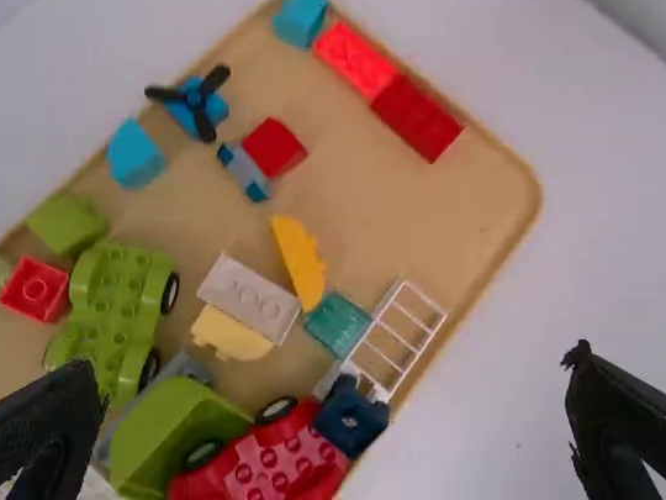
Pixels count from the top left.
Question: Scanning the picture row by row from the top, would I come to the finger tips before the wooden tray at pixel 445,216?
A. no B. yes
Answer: A.

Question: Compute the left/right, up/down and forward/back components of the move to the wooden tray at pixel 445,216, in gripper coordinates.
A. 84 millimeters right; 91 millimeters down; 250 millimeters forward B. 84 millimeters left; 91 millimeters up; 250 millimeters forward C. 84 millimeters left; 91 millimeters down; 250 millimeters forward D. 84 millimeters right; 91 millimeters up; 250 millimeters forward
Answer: A.

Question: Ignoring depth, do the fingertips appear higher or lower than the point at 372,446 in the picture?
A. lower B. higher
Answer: B.

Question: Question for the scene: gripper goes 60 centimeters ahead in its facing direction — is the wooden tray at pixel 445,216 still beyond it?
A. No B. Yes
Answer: A.

